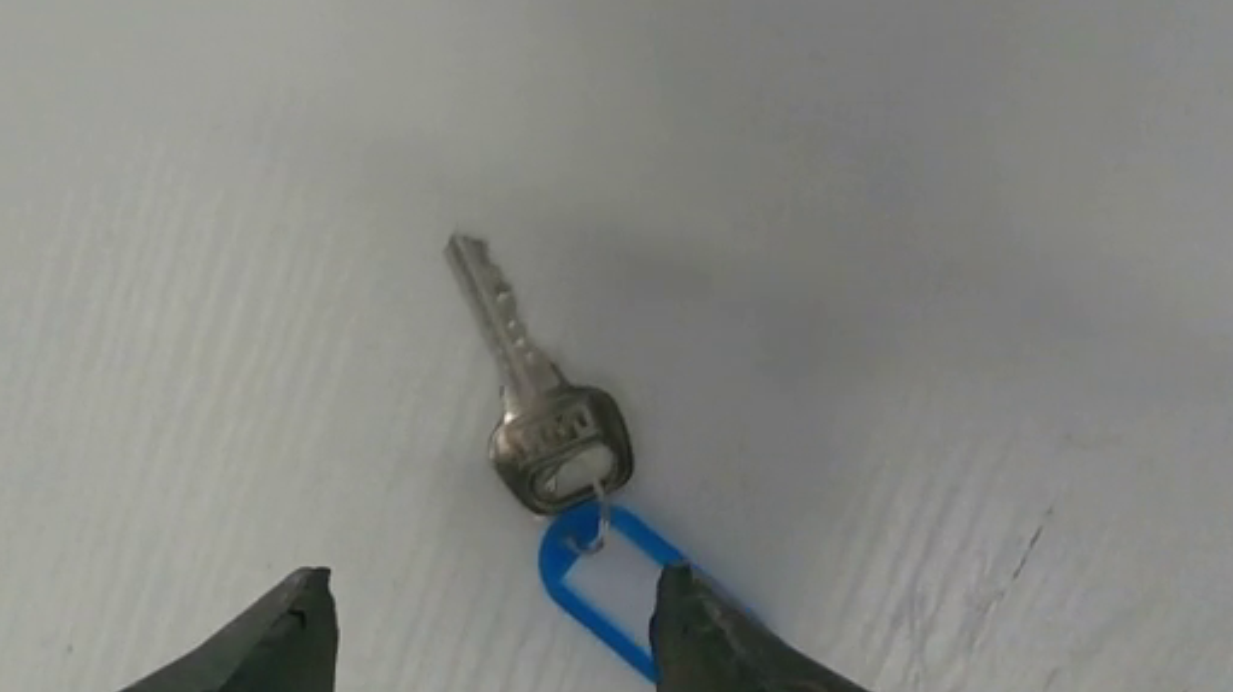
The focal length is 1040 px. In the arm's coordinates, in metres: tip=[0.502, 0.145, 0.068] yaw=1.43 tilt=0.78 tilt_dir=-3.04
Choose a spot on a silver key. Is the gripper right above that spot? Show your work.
Silver key: pixel (561, 447)
Where the gripper would land: (551, 527)
Offset right in the picture: about 0.002 m
Offset up in the picture: about 0.014 m
Picture right, in the arm's axes = (cos(yaw), sin(yaw)) = (cos(1.43), sin(1.43)) = (0.140, 0.990)
Picture up, in the arm's axes = (-sin(yaw), cos(yaw)) = (-0.990, 0.140)
Move = offset right * picture right + offset up * picture up = 0.002 * (0.140, 0.990) + 0.014 * (-0.990, 0.140) = (-0.014, 0.004) m
Goal = tip + move = (0.502, 0.145) + (-0.014, 0.004) = (0.488, 0.149) m
Length of the move = sqrt((-0.014)^2 + 0.004^2) = 0.015 m
Lined up (within 0.02 m)? 0.015 < 0.02, so yes
